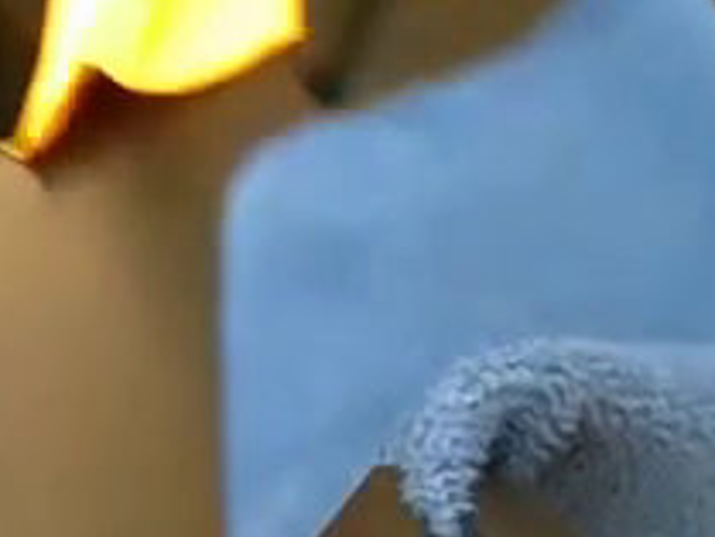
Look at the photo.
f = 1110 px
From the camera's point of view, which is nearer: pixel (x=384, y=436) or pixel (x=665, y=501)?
It's pixel (x=665, y=501).
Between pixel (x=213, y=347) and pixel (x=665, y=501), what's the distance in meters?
Around 0.163 meters, point to point.
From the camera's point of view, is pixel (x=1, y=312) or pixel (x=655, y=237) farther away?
It would be pixel (x=1, y=312).
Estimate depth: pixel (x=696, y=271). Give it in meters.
Looks like 0.231 meters.
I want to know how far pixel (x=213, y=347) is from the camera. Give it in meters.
Close to 0.284 meters.
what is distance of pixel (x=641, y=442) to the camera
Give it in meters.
I'd say 0.132 meters.
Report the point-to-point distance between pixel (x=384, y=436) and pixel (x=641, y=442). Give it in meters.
Close to 0.108 meters.
